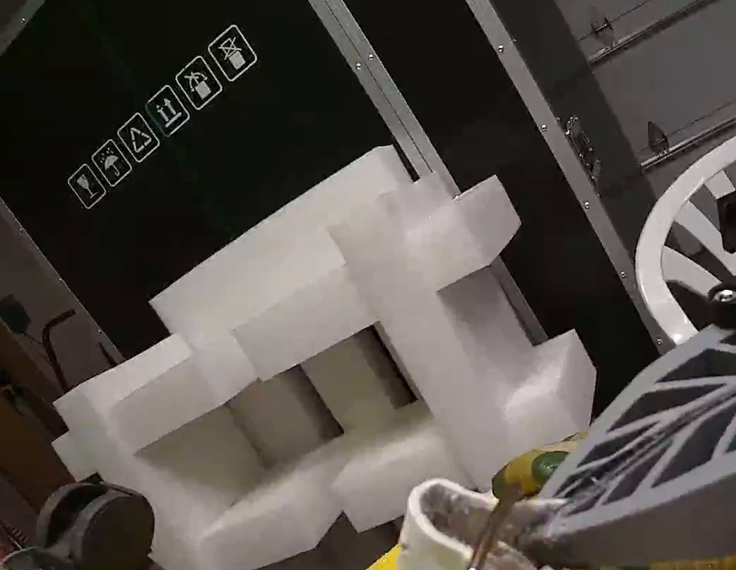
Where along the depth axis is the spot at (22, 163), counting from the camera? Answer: 1460 millimeters
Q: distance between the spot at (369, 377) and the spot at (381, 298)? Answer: 322 millimeters
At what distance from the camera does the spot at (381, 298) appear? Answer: 864 millimeters
